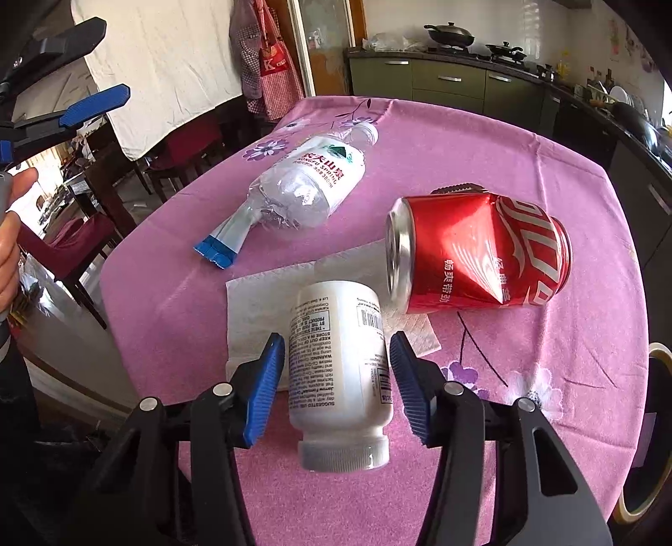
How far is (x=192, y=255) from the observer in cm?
21.6

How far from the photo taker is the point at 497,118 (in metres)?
1.15

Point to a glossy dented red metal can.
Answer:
(479, 256)

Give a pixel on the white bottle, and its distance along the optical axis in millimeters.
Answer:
(340, 370), 95 millimeters

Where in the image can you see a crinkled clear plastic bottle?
(306, 185)

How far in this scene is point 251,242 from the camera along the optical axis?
0.21 meters

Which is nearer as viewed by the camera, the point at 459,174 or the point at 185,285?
the point at 185,285

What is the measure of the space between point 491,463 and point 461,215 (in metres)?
0.13

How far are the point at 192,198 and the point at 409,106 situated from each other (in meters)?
0.38

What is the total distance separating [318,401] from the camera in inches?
3.54

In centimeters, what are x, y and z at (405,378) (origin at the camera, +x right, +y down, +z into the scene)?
(2.8, 3.9, 9.2)

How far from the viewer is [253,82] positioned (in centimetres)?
96.2

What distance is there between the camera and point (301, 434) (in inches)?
4.58

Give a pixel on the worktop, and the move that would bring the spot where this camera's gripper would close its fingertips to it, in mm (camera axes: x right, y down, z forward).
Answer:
(524, 139), offset (296, -252, 147)

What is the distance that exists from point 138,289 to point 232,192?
0.504 feet

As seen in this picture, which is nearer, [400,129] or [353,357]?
[353,357]

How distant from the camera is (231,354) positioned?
0.490 feet

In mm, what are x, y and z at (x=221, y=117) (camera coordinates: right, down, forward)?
(-752, -1075, 1372)

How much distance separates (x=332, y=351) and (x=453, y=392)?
0.160 ft

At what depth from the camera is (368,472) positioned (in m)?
0.10

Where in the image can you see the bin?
[655,437]

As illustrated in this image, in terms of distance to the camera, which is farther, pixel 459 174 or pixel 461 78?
pixel 461 78

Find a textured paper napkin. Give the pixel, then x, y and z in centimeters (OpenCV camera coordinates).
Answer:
(261,303), at (-4.9, 1.7, 17.1)
